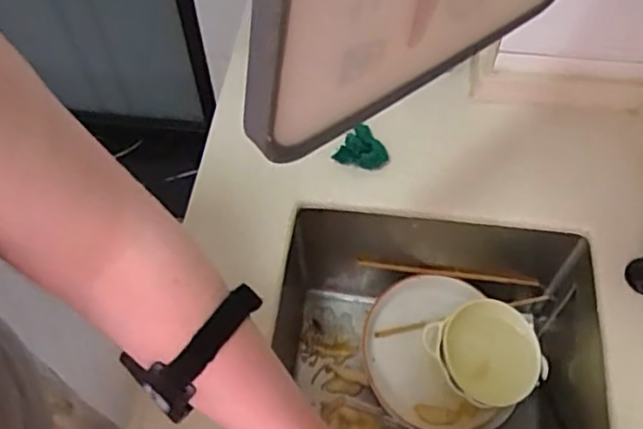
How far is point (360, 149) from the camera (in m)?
0.723
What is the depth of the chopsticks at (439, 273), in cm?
84.6
